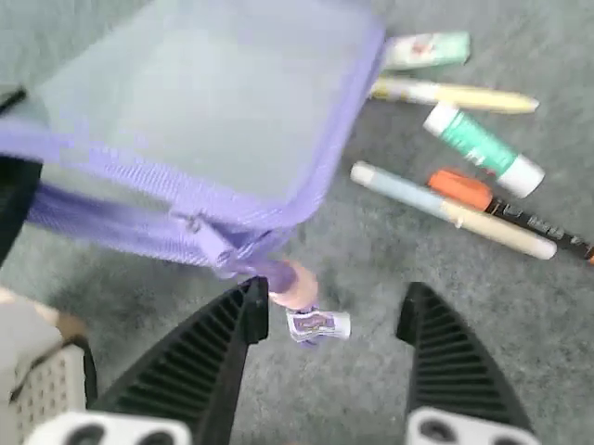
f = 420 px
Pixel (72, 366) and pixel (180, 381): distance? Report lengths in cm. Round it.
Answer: Just about 23 centimeters.
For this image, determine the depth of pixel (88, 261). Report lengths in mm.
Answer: Roughly 287 millimeters from the viewpoint.
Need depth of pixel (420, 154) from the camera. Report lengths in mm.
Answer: 282 millimeters from the camera.
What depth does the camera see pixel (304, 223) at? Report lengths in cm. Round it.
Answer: 28 centimeters, roughly.
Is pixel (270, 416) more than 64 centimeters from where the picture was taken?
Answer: No
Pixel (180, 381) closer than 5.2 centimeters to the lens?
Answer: No
